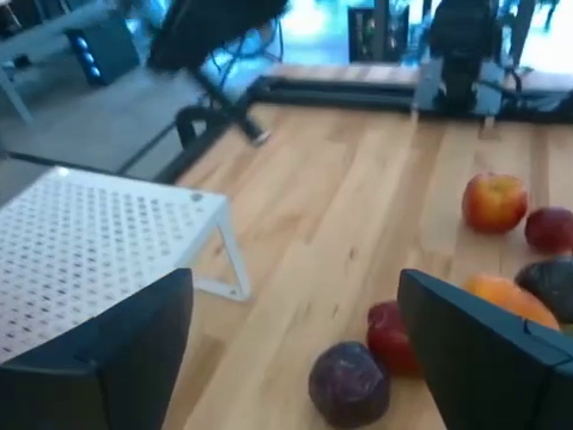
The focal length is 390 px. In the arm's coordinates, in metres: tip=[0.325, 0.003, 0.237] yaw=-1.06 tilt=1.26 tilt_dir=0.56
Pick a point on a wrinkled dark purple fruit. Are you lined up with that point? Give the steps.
Wrinkled dark purple fruit: pixel (349, 386)
Spot straight below the gripper: below the picture
Offset right in the picture ~ 0.018 m
Offset up in the picture ~ 0.073 m
Picture right, in the arm's axes = (cos(yaw), sin(yaw)) = (cos(-1.06), sin(-1.06)) = (0.489, -0.872)
Picture up, in the arm's axes = (-sin(yaw), cos(yaw)) = (0.872, 0.489)
Move = offset right * picture right + offset up * picture up = 0.018 * (0.489, -0.872) + 0.073 * (0.872, 0.489) = (0.072, 0.020) m
Goal = tip + move = (0.325, 0.003) + (0.072, 0.020) = (0.397, 0.023) m
Distance to move = sqrt(0.072**2 + 0.020**2) = 0.075 m
Lined up (within 0.02 m)? 0.075 >= 0.02, so no
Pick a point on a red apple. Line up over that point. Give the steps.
Red apple: pixel (494, 201)
Spot straight below the gripper: below the picture
Offset right in the picture ~ 0.200 m
Offset up in the picture ~ 0.254 m
Picture right, in the arm's axes = (cos(yaw), sin(yaw)) = (cos(-1.06), sin(-1.06)) = (0.489, -0.872)
Picture up, in the arm's axes = (-sin(yaw), cos(yaw)) = (0.872, 0.489)
Move = offset right * picture right + offset up * picture up = 0.200 * (0.489, -0.872) + 0.254 * (0.872, 0.489) = (0.319, -0.050) m
Goal = tip + move = (0.325, 0.003) + (0.319, -0.050) = (0.644, -0.047) m
Distance to move = sqrt(0.319**2 + (-0.050)**2) = 0.323 m
Lined up before the move (within 0.02 m)? 0.323 >= 0.02, so no
